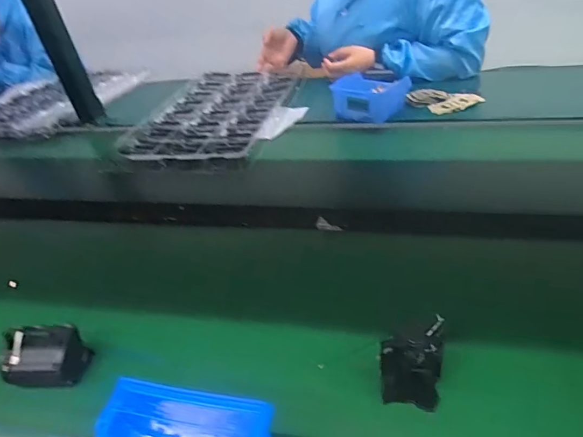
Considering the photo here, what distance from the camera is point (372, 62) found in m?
0.96

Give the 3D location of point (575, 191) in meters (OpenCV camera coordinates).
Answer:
(0.443, -0.043, 0.586)

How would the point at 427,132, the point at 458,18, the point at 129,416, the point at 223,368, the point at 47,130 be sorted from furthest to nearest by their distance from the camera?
the point at 47,130
the point at 458,18
the point at 427,132
the point at 223,368
the point at 129,416

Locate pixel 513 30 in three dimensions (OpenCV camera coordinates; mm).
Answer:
(1205, -1020, 2067)

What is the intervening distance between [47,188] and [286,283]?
749 mm

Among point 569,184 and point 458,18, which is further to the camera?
point 458,18

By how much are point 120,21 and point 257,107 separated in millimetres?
1114

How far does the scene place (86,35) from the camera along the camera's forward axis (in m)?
1.60

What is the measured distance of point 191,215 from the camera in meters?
0.61

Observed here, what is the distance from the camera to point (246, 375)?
57.0 centimetres

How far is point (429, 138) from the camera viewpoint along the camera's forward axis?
0.75 m

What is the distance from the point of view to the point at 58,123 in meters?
0.96

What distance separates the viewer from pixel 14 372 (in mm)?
390

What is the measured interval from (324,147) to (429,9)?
1.356 ft

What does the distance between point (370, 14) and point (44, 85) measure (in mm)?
972

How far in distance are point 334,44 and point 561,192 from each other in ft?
2.29

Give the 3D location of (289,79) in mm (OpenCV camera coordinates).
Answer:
(-3, -343, 994)

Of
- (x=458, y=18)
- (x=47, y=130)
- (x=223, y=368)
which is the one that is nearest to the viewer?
(x=223, y=368)

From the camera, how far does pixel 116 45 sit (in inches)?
67.08

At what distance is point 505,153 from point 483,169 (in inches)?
1.89

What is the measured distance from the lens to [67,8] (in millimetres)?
1468

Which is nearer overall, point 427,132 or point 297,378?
point 297,378

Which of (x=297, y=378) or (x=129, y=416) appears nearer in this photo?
(x=129, y=416)
